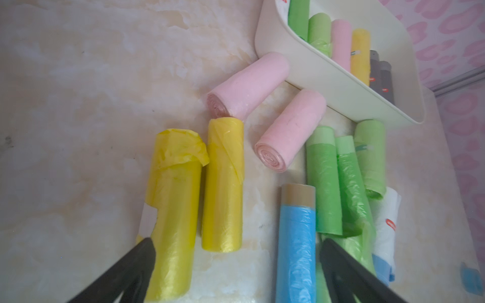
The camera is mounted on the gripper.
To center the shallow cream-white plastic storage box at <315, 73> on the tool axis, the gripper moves 12.2 cm right and 7.1 cm up.
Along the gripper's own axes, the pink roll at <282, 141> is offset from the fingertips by 5.6 cm right, 0.3 cm up and 13.2 cm forward.
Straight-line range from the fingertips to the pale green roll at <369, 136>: 32.8 cm.
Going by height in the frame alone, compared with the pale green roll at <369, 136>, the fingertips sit lower.
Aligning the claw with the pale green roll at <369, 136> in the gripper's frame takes 24.0 cm right and 2.8 cm down.
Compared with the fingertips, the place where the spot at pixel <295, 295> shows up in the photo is lower.
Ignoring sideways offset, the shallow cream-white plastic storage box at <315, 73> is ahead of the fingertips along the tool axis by 22.3 cm.
